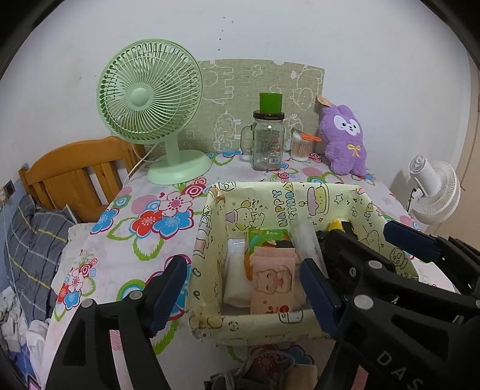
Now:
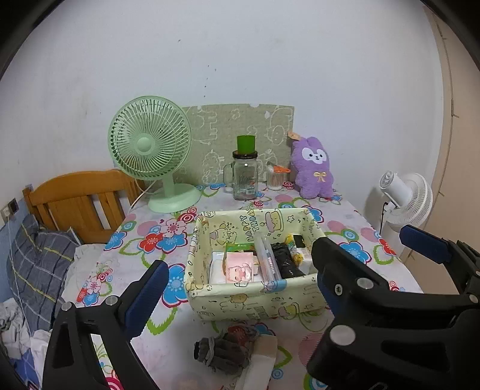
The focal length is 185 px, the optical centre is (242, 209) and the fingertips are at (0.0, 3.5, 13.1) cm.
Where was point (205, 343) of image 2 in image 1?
[221, 384]
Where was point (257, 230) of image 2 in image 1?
[295, 212]
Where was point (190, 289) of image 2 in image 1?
[199, 327]
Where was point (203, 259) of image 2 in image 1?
[217, 255]
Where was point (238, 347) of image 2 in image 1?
[267, 387]
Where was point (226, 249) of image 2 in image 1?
[249, 238]
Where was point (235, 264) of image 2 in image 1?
[267, 266]
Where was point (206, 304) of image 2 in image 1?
[225, 340]
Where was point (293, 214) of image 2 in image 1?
[343, 192]
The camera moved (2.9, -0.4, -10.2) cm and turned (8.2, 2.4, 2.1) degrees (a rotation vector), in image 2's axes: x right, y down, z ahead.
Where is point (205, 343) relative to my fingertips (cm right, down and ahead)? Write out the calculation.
In image 1: (221, 384)
Lens distortion: too large to triangulate
Depth ≈ 17.5 cm
Right of the camera ≈ -4.3 cm
Down from the camera ≈ 15.9 cm
Offset = (right, down, depth) - fingertips = (-4.3, 15.9, 17.5) - (0.0, 3.5, 13.1) = (-4.3, 12.4, 4.4) cm
If I closed now, would that point be between the fingertips? no
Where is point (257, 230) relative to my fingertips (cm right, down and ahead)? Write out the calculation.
In image 1: (295, 212)
Lens distortion: small
With the camera's turn undone = (295, 212) rotated by (-8.2, -2.4, -2.1) degrees = (288, 237)
Disparity in x = 288 - 257 = 31 px
Pixels from centre = 288 - 242 = 46 px
Depth = (focal length * move right - pixels from centre * move ahead) / disparity = (185 * 2.9 - 46 * (-10.2)) / 31 = (536.5 - (-469.2)) / 31 = 1005.7 / 31 = 32.4 cm
Right of the camera ≈ 2.8 cm
Down from the camera ≈ 3.6 cm
Offset = (right, down, depth) - fingertips = (2.8, 3.6, 32.4) - (0.0, 3.5, 13.1) = (2.8, 0.1, 19.3) cm
If I closed now, would that point be between the fingertips? no
